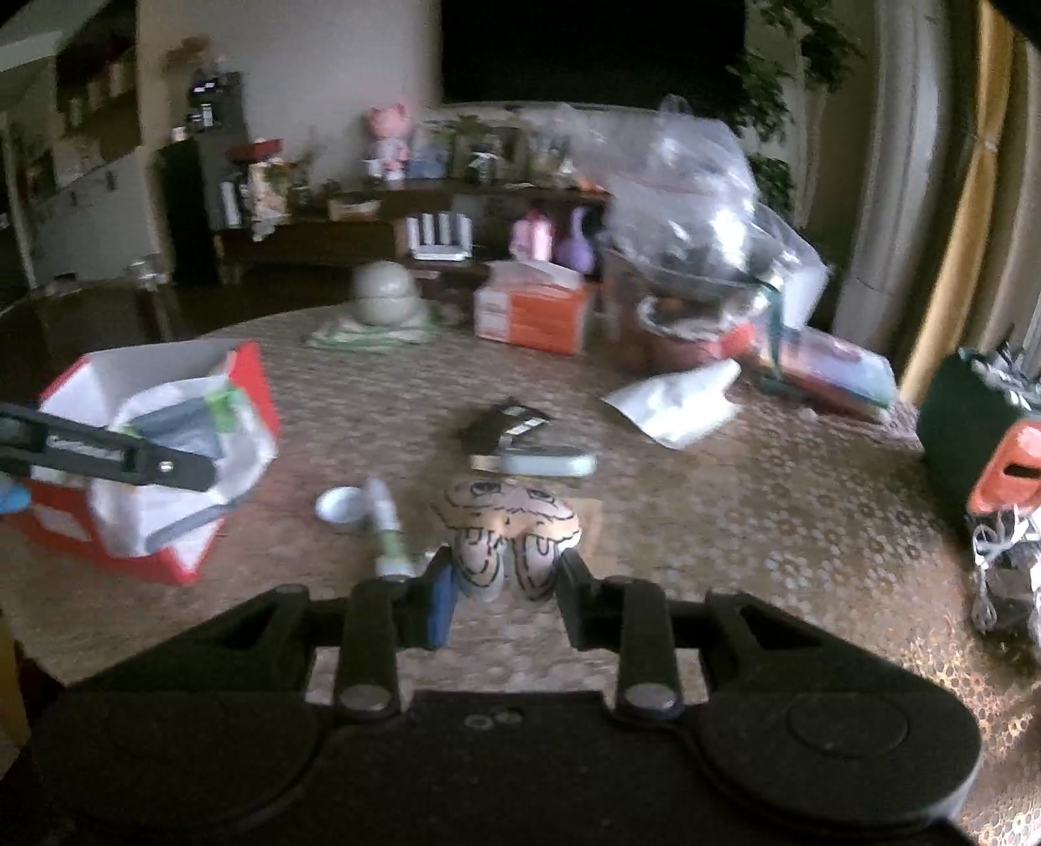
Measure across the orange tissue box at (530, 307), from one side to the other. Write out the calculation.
True span ≈ 10.7 cm
Edges: (523, 345), (540, 261)
Span in the image = √((540 − 523)² + (345 − 261)²) = 86 px
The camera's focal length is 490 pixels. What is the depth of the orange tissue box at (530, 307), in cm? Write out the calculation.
Depth = focal length × true span ÷ span in the image = 490 × 10.7 ÷ 86 = 61.0 cm
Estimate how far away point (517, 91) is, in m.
1.55
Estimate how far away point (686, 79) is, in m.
1.29
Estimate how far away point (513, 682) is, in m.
0.27
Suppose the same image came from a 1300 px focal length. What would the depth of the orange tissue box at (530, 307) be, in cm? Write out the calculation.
Depth = focal length × true span ÷ span in the image = 1300 × 10.7 ÷ 86 = 161.7 cm
